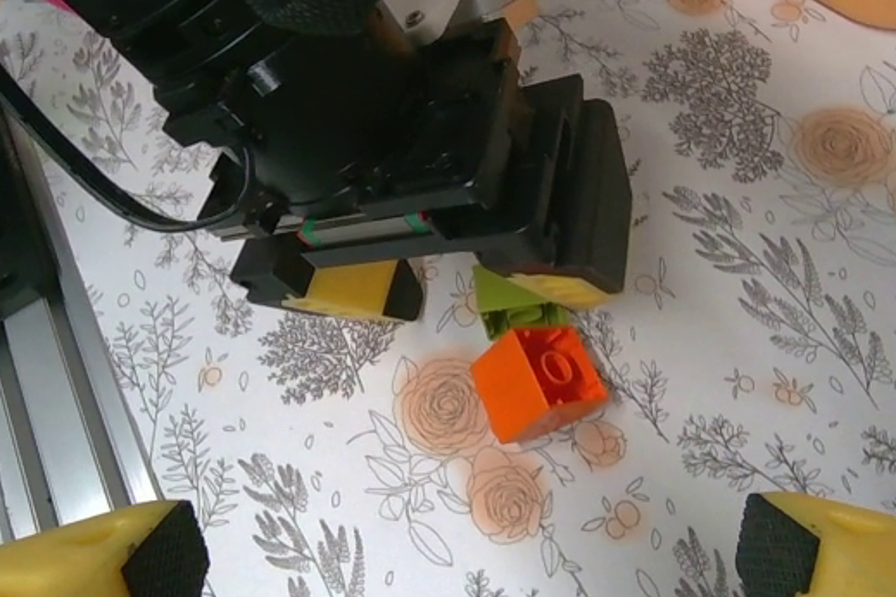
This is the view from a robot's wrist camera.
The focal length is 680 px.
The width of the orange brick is 1.7 inches.
